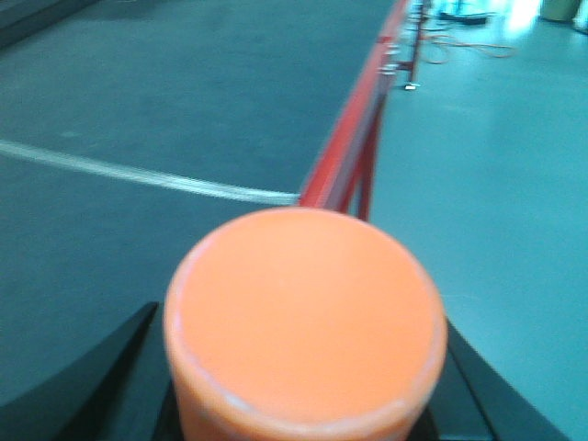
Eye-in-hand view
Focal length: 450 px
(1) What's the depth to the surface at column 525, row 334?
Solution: 151.9 centimetres
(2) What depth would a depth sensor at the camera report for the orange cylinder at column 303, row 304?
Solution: 8.0 centimetres
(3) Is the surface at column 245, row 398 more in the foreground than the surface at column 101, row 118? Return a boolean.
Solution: true
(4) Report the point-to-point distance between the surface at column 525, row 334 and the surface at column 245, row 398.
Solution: 171.9 centimetres
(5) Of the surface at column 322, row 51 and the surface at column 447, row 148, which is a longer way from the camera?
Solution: the surface at column 447, row 148
